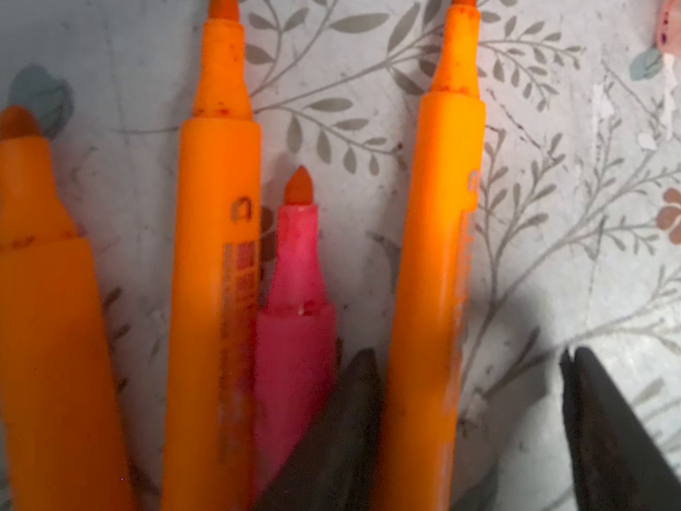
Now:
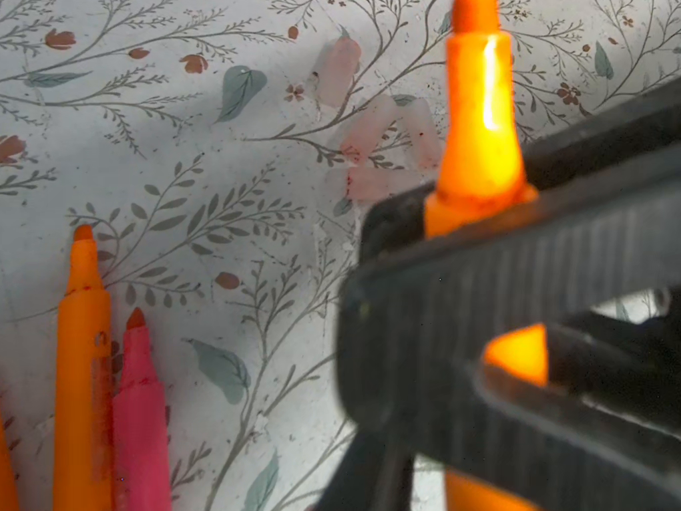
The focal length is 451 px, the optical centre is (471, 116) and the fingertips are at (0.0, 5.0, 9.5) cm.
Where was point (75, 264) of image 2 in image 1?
[208, 64]
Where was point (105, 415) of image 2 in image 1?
[244, 344]
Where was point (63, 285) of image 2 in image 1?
[190, 93]
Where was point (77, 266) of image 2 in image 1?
[211, 68]
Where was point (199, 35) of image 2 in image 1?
out of view
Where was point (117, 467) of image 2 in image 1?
[257, 439]
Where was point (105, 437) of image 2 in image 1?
[243, 380]
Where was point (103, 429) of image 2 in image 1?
[241, 367]
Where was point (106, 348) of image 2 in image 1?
[251, 224]
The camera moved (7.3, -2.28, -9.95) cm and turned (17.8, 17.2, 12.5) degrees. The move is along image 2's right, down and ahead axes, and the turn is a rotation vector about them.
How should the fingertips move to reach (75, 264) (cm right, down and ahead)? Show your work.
In image 1: (208, 64)
Lens distortion: small
Without the rotation = (208, 64) rotated by (-17.8, -17.2, -12.5) degrees = (-26, 308)
Shift in x = -26 − 75 = -101 px
Pixels from centre = -26 − 471 = -497 px
Depth = (focal length × move right − pixels from centre × move ahead) / shift = (451 × 7.3 − (-497) × (-9.95)) / (-101) = (3292.3 − 4945.15) / (-101) = -1652.85 / (-101) = 16.4 cm
Right of the camera ≈ -14.5 cm
Down from the camera ≈ 5.1 cm
Offset = (right, down, depth) − fingertips = (-14.5, 5.1, 16.4) − (0.0, 5.0, 9.5) = (-14.5, 0.1, 6.9) cm
Between the fingers? no
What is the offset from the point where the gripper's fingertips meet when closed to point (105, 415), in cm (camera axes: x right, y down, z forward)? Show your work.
In image 1: (244, 344)
Lens distortion: small
Without the rotation = (244, 344) rotated by (-17.8, -17.2, -12.5) degrees = (32, 767)
Shift in y = 767 − 415 = 352 px
Pixels from centre = 767 − 116 = 651 px
Depth = (focal length × move down − pixels from centre × move ahead) / shift = (451 × (-2.28) − 651 × (-9.95)) / 352 = (-1028.28 − (-6477.45)) / 352 = 5449.17 / 352 = 15.5 cm
Right of the camera ≈ -12.7 cm
Down from the camera ≈ 9.7 cm
Offset = (right, down, depth) − fingertips = (-12.7, 9.7, 15.5) − (0.0, 5.0, 9.5) = (-12.7, 4.7, 6.0) cm
Between the fingers? no
